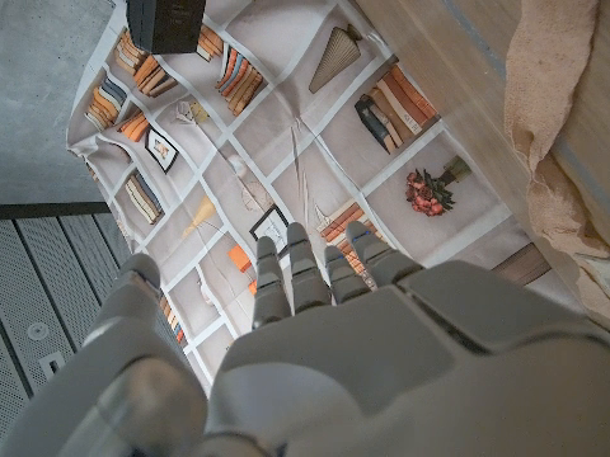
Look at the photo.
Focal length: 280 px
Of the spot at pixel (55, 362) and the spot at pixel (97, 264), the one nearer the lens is the spot at pixel (55, 362).
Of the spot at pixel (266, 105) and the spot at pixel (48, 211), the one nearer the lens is the spot at pixel (266, 105).
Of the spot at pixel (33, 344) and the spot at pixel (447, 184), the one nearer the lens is the spot at pixel (447, 184).
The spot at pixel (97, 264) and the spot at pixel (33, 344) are 0.497 meters apart.
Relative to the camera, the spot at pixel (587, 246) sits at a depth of 0.369 meters.
